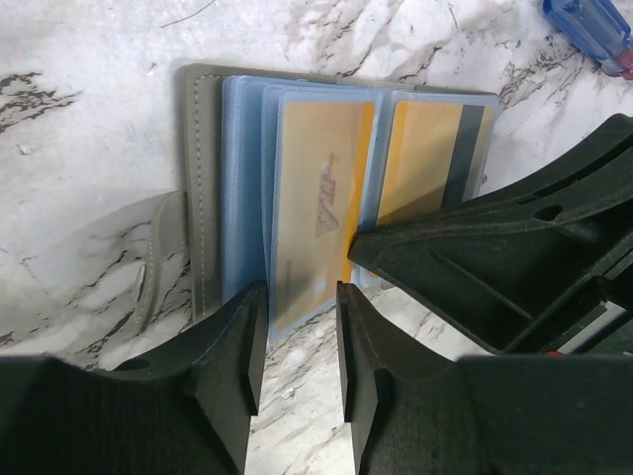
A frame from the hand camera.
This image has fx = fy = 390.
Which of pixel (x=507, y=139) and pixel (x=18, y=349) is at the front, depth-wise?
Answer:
Pixel (x=18, y=349)
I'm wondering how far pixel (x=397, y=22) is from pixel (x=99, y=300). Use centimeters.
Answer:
15.7 centimetres
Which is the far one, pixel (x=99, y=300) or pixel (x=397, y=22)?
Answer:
Pixel (x=397, y=22)
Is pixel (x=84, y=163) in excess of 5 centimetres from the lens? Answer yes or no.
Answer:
Yes
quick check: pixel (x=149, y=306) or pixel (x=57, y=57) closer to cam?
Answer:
Pixel (x=57, y=57)
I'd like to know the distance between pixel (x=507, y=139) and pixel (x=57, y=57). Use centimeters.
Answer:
22.5 centimetres
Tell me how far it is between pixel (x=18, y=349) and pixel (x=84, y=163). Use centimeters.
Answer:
6.5 centimetres
